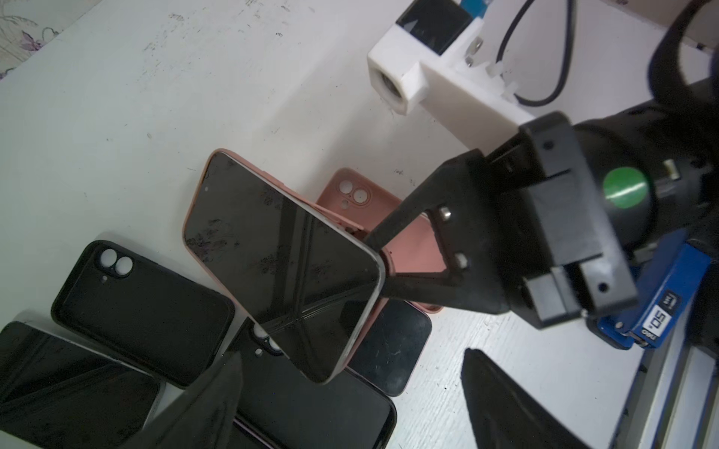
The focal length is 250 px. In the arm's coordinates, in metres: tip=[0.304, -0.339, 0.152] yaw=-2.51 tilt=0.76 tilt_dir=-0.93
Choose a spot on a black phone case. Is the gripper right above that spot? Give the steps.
Black phone case: pixel (158, 318)
Where the gripper would land: (355, 350)
Gap right in the image ≈ -0.178 m
Gap up in the image ≈ 0.009 m
Image right, in the arm's axes = (cos(yaw), sin(yaw)) = (cos(-2.51), sin(-2.51)) = (-0.807, -0.590)
Image up, in the arm's axes = (-sin(yaw), cos(yaw)) = (0.590, -0.807)
Move = gap right × image right + gap up × image up = -0.178 × (-0.807, -0.590) + 0.009 × (0.590, -0.807) = (0.149, 0.098) m
Target = tip + move = (0.304, -0.339) + (0.149, 0.098) = (0.453, -0.241) m
Distance to move = √(0.149² + 0.098²) = 0.178 m
Lined up (within 0.02 m)? 0.178 ≥ 0.02, so no
